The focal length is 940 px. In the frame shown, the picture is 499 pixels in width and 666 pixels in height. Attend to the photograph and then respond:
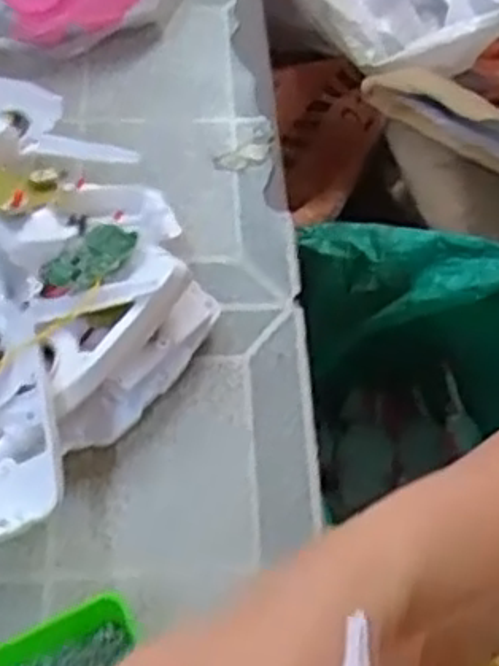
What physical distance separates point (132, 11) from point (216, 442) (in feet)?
0.944

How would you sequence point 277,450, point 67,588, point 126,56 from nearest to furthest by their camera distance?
point 67,588 → point 277,450 → point 126,56

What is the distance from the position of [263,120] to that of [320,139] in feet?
2.024

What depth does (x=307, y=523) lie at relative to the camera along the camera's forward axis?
434mm

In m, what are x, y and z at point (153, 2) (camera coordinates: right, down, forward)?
(-0.060, -0.209, 0.589)

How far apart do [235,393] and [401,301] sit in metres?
0.429

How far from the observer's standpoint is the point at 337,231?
0.865 meters

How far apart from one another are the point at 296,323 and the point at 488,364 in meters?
0.614

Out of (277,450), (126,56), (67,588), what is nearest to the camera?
(67,588)

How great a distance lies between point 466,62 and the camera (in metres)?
1.082

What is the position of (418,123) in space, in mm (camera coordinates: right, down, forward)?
(176, -218, 966)

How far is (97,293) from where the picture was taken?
0.433 metres

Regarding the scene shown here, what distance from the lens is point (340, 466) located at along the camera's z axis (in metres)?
1.050

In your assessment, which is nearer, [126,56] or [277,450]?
[277,450]

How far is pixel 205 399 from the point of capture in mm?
460

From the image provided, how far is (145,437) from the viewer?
0.449 meters

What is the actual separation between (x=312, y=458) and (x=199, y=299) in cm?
9.5

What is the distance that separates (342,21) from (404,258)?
324mm

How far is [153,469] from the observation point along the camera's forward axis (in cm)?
44.2

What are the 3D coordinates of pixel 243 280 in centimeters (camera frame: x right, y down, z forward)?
(-0.3, -2.8, 50.1)

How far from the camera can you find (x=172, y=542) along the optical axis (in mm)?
420

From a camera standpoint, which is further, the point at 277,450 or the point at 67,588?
the point at 277,450
